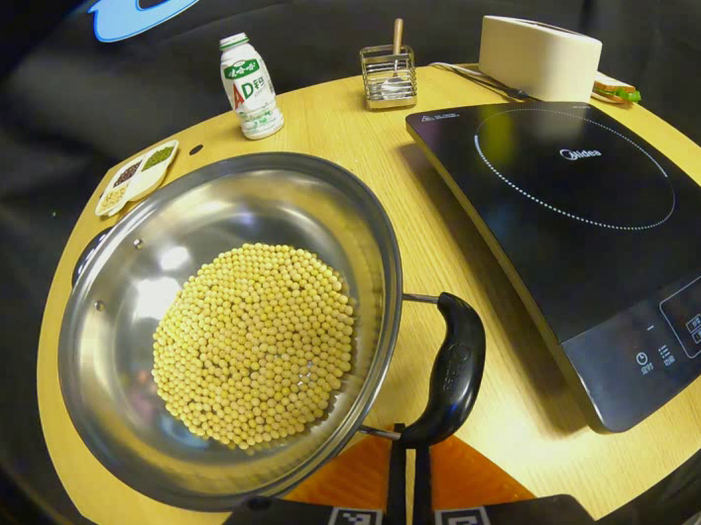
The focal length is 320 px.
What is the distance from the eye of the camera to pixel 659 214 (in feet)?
0.513

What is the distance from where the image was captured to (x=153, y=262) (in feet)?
0.826

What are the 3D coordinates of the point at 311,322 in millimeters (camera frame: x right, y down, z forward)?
(-27, 45, 210)

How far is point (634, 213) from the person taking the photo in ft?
0.536

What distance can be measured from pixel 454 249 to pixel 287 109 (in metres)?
0.436

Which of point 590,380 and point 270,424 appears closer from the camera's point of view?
point 590,380

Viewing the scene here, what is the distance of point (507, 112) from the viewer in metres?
0.271

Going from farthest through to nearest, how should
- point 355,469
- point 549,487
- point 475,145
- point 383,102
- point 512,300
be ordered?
point 383,102 → point 475,145 → point 512,300 → point 549,487 → point 355,469

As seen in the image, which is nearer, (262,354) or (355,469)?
(355,469)

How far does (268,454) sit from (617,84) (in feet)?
2.500

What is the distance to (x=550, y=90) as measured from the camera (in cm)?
33.4

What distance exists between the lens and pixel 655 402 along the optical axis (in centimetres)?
8.9

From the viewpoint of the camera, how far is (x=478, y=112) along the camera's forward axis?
0.277 m

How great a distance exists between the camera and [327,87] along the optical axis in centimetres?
53.4

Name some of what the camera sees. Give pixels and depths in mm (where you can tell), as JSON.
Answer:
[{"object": "sandwich", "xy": [617, 92], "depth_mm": 338}, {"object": "white toaster", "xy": [539, 57], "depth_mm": 302}, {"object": "small bottle", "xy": [250, 87], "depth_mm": 355}, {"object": "wooden table", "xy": [371, 133], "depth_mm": 378}, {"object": "induction cooktop", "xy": [579, 236], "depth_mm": 165}, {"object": "divided dish", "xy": [138, 176]}]

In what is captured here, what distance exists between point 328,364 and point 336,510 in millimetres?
129

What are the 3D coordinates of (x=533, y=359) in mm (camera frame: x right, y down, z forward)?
(116, 71, 170)

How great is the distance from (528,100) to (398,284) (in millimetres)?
444
